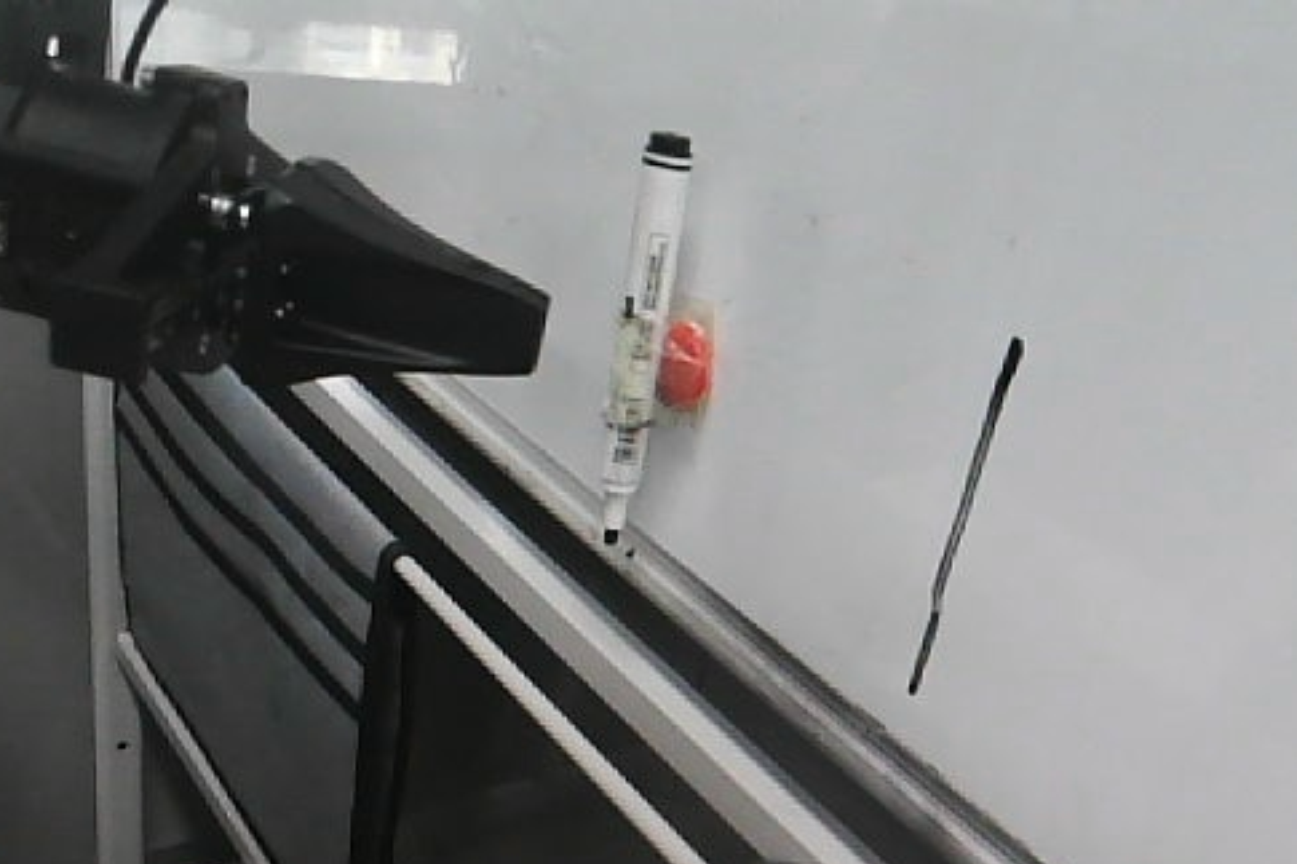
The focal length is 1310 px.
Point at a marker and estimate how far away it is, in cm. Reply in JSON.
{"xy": [667, 161], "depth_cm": 39.4}
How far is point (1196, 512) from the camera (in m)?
0.299
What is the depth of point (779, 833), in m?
0.435
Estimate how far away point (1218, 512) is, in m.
0.295
